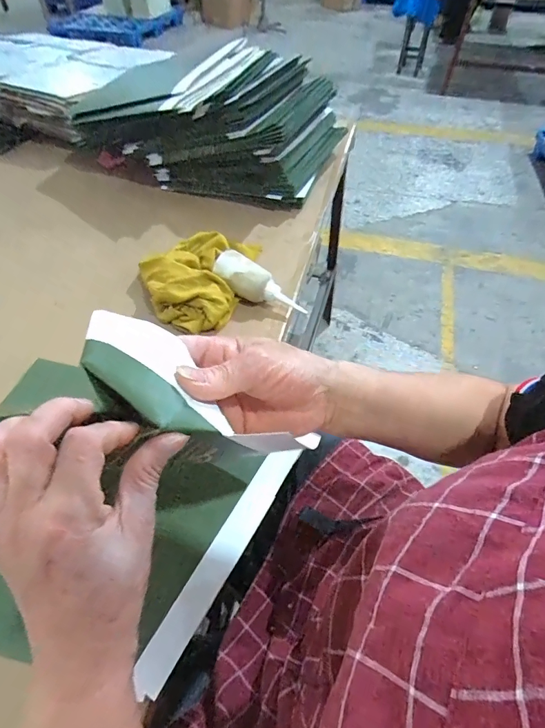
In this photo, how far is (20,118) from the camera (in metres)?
1.031

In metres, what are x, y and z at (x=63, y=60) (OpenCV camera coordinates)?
(-0.596, -0.866, 1.154)

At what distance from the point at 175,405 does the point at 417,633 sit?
150mm

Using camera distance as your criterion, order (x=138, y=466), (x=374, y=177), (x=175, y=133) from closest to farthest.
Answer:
(x=138, y=466), (x=175, y=133), (x=374, y=177)

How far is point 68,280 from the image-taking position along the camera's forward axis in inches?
31.60

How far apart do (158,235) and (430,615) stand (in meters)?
0.804

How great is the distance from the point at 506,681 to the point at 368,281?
1881mm

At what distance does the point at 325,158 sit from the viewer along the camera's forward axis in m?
1.031

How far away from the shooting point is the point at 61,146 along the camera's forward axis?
3.547 ft

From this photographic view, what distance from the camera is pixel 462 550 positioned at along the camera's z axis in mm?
169

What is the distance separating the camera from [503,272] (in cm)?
197.3

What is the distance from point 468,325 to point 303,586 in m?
1.563

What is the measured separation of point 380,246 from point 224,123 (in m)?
1.501

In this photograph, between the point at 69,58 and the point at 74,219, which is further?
the point at 69,58

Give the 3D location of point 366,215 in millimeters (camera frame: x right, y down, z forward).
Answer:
(539, -851, 2311)

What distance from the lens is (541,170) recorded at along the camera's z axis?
226.9cm

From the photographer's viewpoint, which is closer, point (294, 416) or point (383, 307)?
point (294, 416)

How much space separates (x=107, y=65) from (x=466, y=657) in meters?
1.458

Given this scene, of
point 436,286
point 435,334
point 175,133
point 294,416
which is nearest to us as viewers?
point 294,416

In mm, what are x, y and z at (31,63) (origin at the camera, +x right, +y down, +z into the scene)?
(-682, -847, 1142)

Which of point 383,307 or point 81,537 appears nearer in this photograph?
point 81,537

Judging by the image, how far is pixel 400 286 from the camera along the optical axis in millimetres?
1860

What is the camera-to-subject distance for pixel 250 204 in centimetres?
88.7
